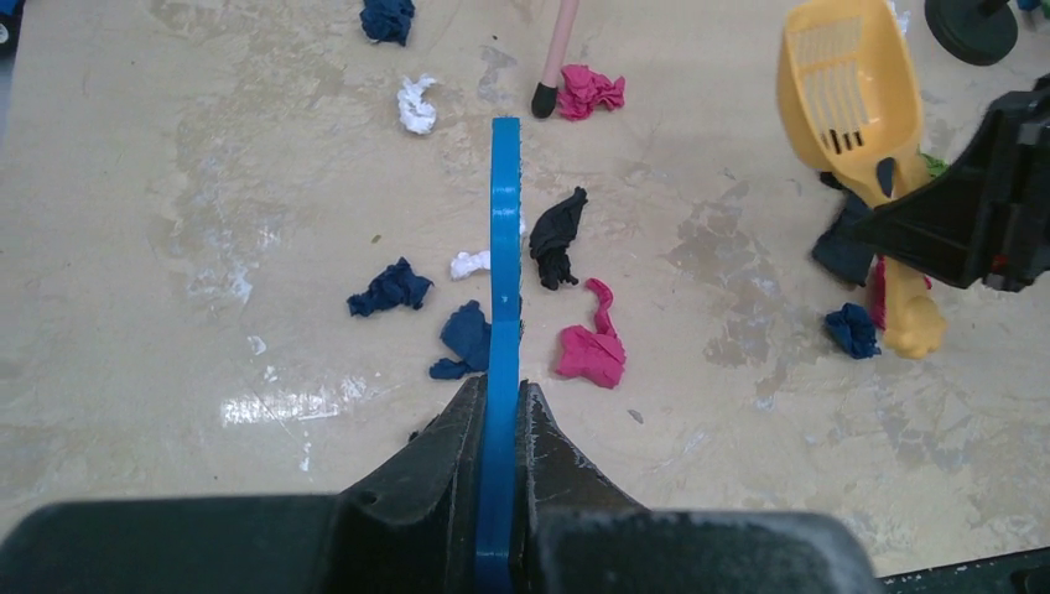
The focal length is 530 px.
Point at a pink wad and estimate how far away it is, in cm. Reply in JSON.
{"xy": [588, 92], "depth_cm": 44.6}
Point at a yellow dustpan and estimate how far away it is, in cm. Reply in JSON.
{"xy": [847, 95], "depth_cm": 31.1}
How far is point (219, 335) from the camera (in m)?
0.36
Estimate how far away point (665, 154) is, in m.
0.47
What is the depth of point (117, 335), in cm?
34.7
